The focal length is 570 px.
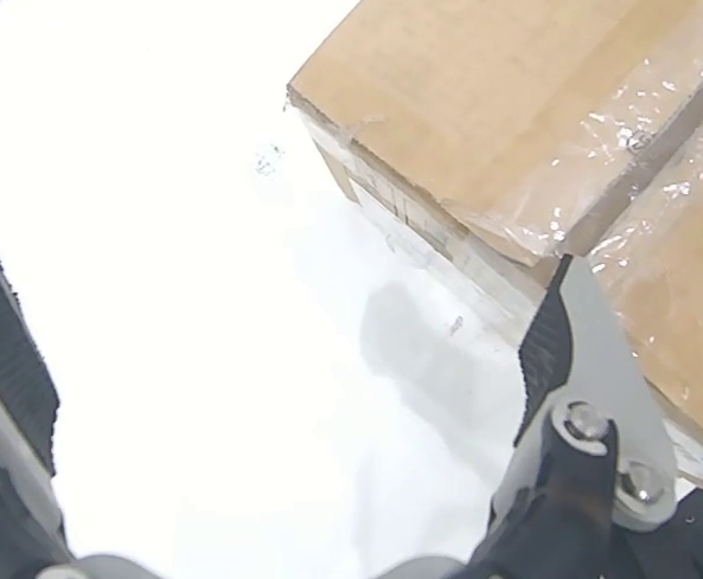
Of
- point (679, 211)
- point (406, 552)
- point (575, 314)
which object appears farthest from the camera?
point (406, 552)

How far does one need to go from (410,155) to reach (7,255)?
13.74 inches

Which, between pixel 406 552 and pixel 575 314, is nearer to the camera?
pixel 575 314

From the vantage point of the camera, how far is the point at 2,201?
0.409m

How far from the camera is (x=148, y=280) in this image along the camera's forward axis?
1.276ft

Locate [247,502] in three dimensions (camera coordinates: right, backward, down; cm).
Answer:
(-6.6, -36.7, 13.6)

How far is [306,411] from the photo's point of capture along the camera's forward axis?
0.369 metres

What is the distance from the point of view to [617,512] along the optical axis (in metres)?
0.086

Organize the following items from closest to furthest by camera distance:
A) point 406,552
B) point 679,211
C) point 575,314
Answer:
point 575,314, point 679,211, point 406,552

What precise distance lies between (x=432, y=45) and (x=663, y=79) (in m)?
0.076

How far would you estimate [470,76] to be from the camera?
7.91 inches

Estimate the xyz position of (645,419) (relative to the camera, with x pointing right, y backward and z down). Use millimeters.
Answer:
(45, -94, 20)

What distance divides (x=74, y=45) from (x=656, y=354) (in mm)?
446

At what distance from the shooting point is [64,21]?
41.9 cm

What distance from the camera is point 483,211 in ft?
0.643

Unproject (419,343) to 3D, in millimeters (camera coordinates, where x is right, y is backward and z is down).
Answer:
(41, -366, 33)

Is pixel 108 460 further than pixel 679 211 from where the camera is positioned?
Yes

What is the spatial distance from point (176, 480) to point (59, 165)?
0.819 ft

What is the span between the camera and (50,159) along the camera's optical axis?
0.408 meters

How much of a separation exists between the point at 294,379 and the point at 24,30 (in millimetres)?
367

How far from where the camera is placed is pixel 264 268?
381mm

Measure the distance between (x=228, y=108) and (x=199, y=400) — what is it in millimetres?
207

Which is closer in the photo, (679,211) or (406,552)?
(679,211)
